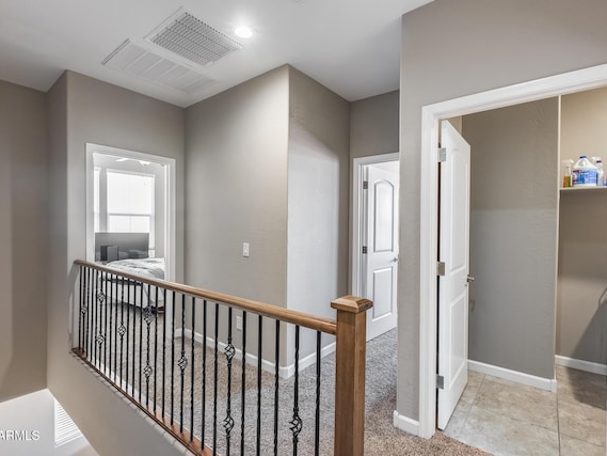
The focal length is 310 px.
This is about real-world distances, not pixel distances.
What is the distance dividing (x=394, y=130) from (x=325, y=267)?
1555mm

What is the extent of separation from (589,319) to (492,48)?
258 cm

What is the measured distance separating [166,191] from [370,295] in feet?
8.66

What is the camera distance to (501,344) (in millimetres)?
2710

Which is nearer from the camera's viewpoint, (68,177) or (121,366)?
(121,366)

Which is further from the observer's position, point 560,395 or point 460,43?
point 560,395

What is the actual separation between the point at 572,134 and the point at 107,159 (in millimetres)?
4663

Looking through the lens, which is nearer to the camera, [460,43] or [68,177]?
[460,43]

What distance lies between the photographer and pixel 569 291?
113 inches

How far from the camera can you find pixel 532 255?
258cm

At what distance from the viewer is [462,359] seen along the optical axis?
2410mm

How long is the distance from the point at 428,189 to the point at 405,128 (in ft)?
1.41

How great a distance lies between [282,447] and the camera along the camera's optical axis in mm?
1919

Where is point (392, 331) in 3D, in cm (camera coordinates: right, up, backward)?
(112, -131, -399)

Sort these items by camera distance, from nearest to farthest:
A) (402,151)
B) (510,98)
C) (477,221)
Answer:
(510,98) → (402,151) → (477,221)

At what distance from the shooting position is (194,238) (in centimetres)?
362

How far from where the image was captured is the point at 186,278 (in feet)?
12.3

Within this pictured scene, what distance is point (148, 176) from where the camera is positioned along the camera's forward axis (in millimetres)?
3869

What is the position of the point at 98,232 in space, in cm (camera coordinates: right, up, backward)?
(-224, -5, -344)

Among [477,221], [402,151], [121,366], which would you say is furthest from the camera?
[477,221]

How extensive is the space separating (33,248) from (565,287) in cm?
521

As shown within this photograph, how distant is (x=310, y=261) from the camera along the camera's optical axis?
303cm

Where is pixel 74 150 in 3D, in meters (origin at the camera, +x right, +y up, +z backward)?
(-2.10, 0.71, -2.89)
